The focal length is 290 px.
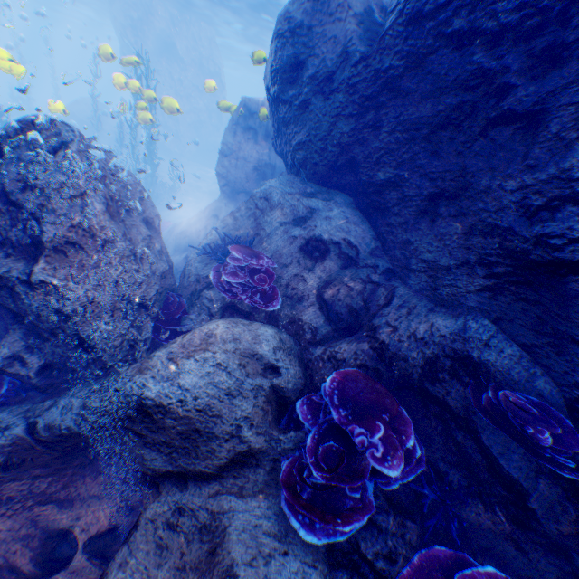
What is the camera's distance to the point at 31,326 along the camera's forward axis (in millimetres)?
3840

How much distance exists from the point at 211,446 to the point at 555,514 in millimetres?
3388

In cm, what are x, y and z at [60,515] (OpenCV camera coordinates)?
(-290, 285, 366)

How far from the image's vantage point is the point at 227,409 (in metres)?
3.08

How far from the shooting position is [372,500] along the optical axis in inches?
114

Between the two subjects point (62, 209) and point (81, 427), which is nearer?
point (81, 427)

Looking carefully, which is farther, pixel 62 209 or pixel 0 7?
pixel 0 7

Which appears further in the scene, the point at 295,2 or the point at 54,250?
the point at 295,2

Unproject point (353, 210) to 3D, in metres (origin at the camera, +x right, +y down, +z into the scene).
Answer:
(1.27, -1.58, 5.77)

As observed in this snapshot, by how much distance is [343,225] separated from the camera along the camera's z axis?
5.55 metres

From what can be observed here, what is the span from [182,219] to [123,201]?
16.7 metres

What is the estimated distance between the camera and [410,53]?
12.9 ft

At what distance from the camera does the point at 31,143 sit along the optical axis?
11.4 feet

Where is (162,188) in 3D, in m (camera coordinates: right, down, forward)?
(-9.60, -7.62, 21.88)

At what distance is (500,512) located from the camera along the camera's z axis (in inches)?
119

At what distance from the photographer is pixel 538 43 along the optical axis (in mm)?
3100

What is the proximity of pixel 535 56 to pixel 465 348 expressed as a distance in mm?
3307

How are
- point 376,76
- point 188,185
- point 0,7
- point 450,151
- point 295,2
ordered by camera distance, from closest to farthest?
point 450,151, point 376,76, point 295,2, point 188,185, point 0,7

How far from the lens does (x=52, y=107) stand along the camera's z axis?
9836 millimetres

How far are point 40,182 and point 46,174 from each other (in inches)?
4.8

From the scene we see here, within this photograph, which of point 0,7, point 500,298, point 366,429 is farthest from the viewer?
point 0,7

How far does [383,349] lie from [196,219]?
9540 mm

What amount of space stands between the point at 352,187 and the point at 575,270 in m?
3.77
